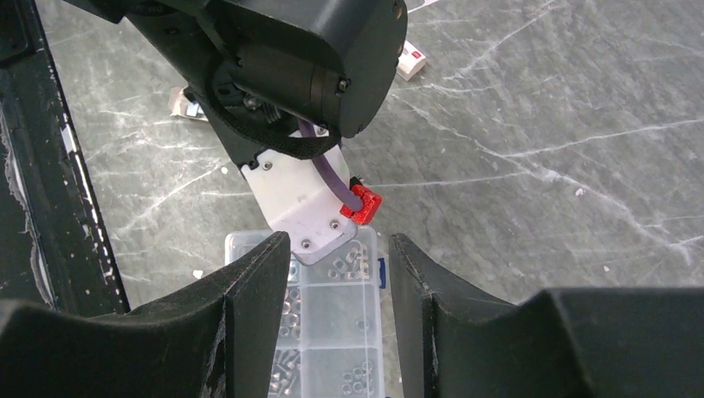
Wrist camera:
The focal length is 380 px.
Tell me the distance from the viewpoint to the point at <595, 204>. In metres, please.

0.369

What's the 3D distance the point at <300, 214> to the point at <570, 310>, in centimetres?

18.6

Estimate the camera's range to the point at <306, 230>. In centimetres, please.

21.8

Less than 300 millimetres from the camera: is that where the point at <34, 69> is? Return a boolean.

False

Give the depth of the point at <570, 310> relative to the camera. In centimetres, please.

3.3

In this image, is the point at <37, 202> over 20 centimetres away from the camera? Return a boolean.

True

